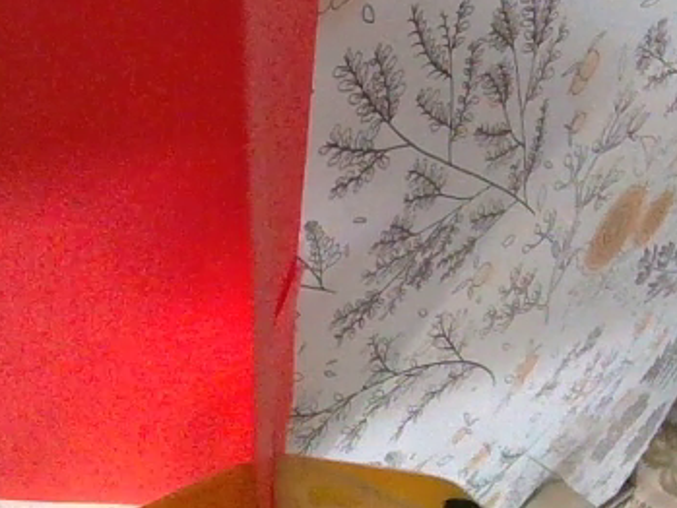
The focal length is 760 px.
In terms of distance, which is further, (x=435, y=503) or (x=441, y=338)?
(x=441, y=338)

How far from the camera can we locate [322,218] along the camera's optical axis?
0.17 m

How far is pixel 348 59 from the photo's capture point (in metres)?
0.15

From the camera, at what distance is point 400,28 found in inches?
6.05

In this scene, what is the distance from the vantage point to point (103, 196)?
106 mm

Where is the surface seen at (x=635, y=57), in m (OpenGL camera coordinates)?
(0.092, 0.062, -0.244)

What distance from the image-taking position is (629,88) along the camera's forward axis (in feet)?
0.83

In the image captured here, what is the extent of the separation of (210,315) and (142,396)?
0.02 m

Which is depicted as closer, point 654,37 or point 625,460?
point 654,37

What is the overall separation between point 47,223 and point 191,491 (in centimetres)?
4.5

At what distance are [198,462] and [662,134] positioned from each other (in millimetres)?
226

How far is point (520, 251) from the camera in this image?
257 mm

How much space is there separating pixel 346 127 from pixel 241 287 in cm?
4.6

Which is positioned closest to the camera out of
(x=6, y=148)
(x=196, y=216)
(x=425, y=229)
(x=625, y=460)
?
(x=6, y=148)

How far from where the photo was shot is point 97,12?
0.09 m

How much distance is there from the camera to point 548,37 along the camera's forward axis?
0.20 meters

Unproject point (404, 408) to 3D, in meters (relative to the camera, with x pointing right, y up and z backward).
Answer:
(0.021, -0.051, -0.254)

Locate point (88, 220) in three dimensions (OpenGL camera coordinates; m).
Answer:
(-0.036, 0.005, -0.107)

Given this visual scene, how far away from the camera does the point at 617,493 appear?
71.7 centimetres

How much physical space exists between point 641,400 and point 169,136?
1.644ft

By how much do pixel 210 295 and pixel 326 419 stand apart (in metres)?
0.10

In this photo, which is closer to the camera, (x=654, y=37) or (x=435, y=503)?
(x=435, y=503)

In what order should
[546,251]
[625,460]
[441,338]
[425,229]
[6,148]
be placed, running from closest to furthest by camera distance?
[6,148], [425,229], [441,338], [546,251], [625,460]
